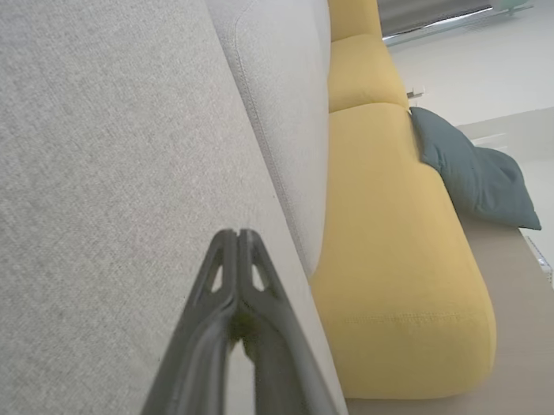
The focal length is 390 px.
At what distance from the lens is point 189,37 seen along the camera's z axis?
0.295 m

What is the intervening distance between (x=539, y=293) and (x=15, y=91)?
1279 millimetres

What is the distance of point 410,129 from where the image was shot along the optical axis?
4.710 ft

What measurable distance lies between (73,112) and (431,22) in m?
3.876

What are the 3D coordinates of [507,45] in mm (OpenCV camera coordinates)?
(1477, -1045, 2597)

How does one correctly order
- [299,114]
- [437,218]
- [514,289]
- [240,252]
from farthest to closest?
[514,289], [437,218], [299,114], [240,252]

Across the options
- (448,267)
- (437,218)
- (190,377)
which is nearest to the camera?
(190,377)

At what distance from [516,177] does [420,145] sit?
33.2 cm

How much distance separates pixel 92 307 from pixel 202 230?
10.4 centimetres

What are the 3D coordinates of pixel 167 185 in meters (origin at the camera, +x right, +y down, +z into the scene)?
(-0.064, -0.013, 0.220)

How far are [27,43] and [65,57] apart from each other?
2.0cm

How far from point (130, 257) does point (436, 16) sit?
3.886 m

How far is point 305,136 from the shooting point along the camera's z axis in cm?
77.6

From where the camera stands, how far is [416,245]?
909 millimetres

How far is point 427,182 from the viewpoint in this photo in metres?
1.140

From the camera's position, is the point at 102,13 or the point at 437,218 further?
the point at 437,218

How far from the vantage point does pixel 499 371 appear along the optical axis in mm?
944

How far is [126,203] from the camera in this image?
184mm

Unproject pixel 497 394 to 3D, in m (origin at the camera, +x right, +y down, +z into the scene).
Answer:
(0.493, 0.423, 0.903)

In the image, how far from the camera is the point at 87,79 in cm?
17.2

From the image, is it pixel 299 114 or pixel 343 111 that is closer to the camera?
pixel 299 114

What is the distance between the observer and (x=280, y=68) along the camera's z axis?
69.8cm

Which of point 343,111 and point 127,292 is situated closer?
point 127,292
